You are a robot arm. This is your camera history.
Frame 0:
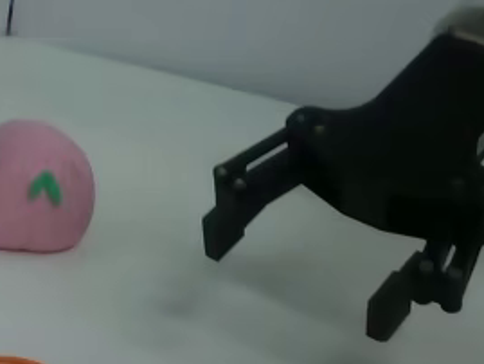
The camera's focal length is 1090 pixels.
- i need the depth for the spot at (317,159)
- About 43.2 cm.
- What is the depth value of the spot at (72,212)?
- About 47.5 cm.
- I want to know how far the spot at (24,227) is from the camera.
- About 46.7 cm.
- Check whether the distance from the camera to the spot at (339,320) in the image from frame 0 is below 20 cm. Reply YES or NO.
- NO.
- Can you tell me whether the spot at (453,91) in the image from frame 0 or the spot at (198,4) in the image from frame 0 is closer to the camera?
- The spot at (453,91) in the image from frame 0.
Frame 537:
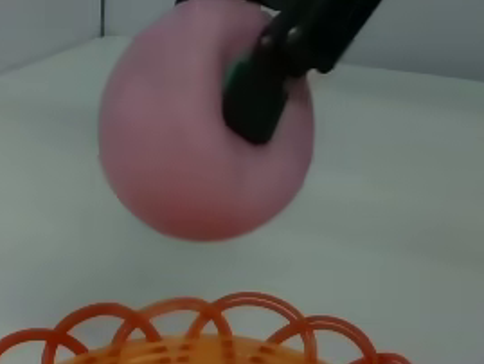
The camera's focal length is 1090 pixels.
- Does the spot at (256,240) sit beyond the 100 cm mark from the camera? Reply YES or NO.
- NO.
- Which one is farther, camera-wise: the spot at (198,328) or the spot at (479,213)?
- The spot at (479,213).
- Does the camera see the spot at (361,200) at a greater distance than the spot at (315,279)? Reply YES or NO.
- YES.
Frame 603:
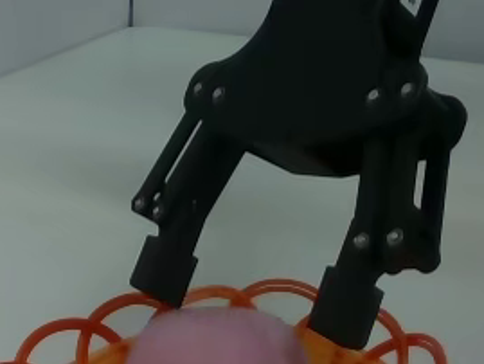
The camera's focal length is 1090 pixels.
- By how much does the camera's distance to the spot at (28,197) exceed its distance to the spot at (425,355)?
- About 13.1 cm.
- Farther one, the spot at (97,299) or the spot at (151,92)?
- The spot at (151,92).
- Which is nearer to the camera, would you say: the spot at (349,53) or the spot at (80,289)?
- The spot at (349,53).
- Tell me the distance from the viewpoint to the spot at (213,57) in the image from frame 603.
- About 83.7 cm.
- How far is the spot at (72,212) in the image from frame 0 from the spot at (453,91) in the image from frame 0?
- About 16.6 cm.
